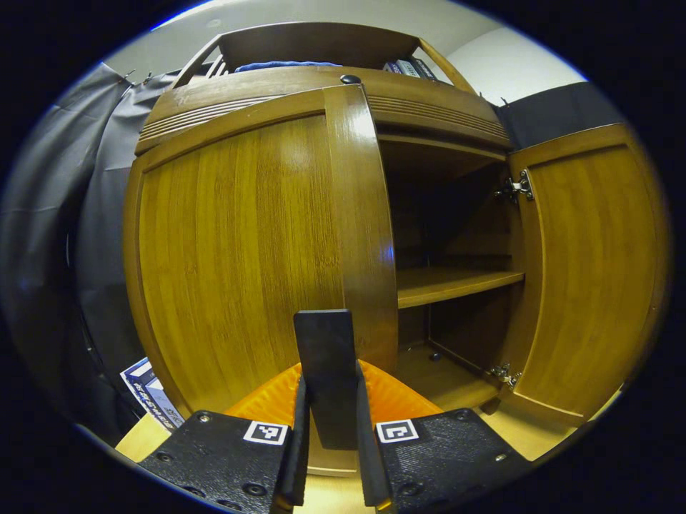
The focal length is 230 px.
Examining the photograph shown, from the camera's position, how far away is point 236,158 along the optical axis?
13.9cm

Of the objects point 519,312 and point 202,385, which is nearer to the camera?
point 202,385

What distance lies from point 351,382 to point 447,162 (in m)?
0.35

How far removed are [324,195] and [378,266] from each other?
0.06 metres

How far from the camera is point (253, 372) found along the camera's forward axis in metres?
0.14

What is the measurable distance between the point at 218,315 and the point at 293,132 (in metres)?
0.16

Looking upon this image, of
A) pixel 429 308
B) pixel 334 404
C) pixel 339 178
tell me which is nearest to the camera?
pixel 334 404

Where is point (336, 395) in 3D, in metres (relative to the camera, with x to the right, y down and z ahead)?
(-0.002, 0.083, 0.101)

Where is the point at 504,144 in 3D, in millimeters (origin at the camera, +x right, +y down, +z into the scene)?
(247, -193, 240)

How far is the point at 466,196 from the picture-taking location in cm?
39.0

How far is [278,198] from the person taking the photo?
0.14m

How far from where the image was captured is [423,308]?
2.041ft

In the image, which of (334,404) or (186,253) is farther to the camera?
(186,253)

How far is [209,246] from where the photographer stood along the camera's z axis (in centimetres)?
14.4

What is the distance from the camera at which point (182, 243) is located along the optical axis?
0.15 meters

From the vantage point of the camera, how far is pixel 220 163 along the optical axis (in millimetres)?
141

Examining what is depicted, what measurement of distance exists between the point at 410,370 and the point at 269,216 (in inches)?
21.70

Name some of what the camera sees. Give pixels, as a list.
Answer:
- box [149,392]
- shelf [453,281]
